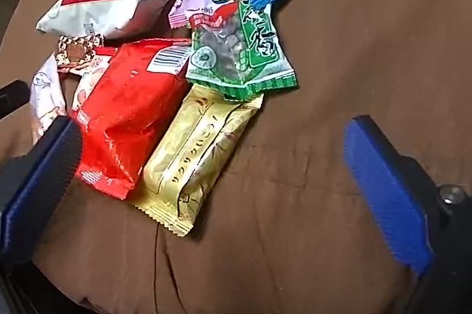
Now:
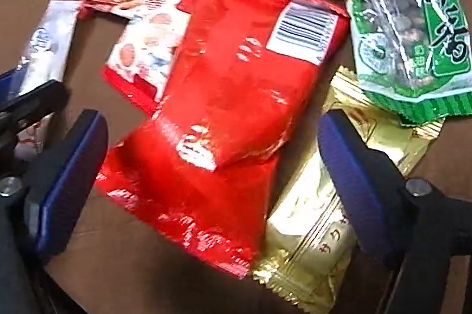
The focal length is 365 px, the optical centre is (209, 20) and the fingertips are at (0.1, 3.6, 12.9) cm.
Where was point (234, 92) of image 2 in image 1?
[124, 95]
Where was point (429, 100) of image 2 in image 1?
[252, 84]
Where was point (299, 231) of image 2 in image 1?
[159, 170]
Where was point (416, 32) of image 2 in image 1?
[241, 44]
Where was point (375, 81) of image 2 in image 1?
[200, 74]
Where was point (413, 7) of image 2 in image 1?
[238, 28]
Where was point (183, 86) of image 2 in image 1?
[100, 93]
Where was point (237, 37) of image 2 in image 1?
[130, 67]
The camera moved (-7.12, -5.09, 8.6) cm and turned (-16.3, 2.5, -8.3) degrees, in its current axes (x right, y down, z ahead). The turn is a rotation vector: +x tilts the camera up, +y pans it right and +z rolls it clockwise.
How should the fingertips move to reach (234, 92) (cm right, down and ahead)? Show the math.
In image 1: (124, 95)
Lens distortion: small
Without the rotation = (124, 95) rotated by (16.3, -2.5, 8.3) degrees = (106, -24)
Parallax in x = 106 − 234 = -128 px
Pixels from centre = 106 − 209 = -103 px
Depth = (focal length × move right − pixels from centre × move ahead) / parallax = (365 × (-7.12) − (-103) × 8.6) / (-128) = (-2598.8 − (-885.8)) / (-128) = -1713 / (-128) = 13.4 cm
Right of the camera = (x − centre x) × depth / focal length = (234 − 209) × 13.4 / 365 = 0.9 cm
Down from the camera = (y − centre y) × depth / focal length = (92 − 20) × 13.4 / 365 = 2.6 cm
Offset = (right, down, depth) − fingertips = (0.9, 2.6, 13.4) − (0.1, 3.6, 12.9) = (0.8, -1.0, 0.5) cm
Between the fingers? maybe
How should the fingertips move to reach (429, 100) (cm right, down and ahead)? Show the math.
In image 1: (252, 84)
Lens distortion: too large to triangulate
Depth by eye ≈ 11.6 cm
Right of the camera ≈ 8.2 cm
Down from the camera ≈ 3.0 cm
Offset = (right, down, depth) − fingertips = (8.2, 3.0, 11.6) − (0.1, 3.6, 12.9) = (8.1, -0.6, -1.3) cm
Between the fingers? no
